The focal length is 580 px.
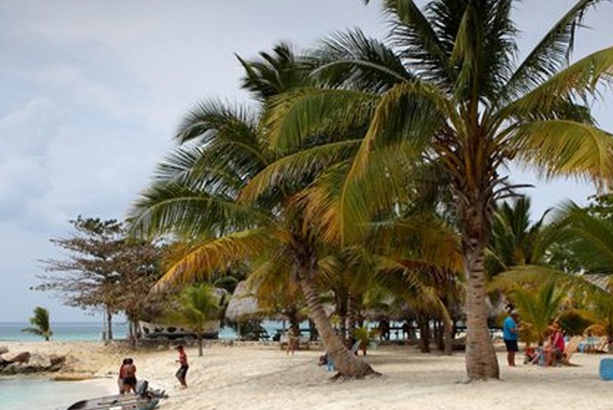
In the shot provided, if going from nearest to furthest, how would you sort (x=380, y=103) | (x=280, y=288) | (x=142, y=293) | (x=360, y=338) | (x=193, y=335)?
(x=380, y=103), (x=280, y=288), (x=360, y=338), (x=142, y=293), (x=193, y=335)

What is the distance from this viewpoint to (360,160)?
8581 mm

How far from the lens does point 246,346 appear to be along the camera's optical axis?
2939 cm

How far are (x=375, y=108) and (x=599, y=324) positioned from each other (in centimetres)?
1237

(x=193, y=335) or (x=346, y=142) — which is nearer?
(x=346, y=142)

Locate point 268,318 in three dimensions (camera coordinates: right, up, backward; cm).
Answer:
(-216, -637, -3196)

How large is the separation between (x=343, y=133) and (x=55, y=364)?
2221 cm

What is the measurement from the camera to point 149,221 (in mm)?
11649

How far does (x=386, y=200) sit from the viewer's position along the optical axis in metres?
9.97

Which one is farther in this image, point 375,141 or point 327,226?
point 327,226

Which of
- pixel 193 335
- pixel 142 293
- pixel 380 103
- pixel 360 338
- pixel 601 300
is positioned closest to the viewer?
pixel 380 103

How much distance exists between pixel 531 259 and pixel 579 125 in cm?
1397

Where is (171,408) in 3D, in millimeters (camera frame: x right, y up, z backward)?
(-2879, -4331, -11944)

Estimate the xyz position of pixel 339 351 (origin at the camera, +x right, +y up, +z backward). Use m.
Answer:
(0.68, -3.08, -12.04)

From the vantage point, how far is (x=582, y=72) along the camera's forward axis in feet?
29.7

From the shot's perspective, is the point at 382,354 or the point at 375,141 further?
the point at 382,354

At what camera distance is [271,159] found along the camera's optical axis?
12.9 m

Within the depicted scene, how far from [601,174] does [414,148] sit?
9.14ft

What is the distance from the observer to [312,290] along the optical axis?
12.5 m

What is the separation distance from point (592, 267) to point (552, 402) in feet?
15.0

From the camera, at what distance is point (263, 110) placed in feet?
43.5

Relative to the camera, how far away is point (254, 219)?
12203 millimetres

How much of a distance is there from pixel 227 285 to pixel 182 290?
40.0 feet
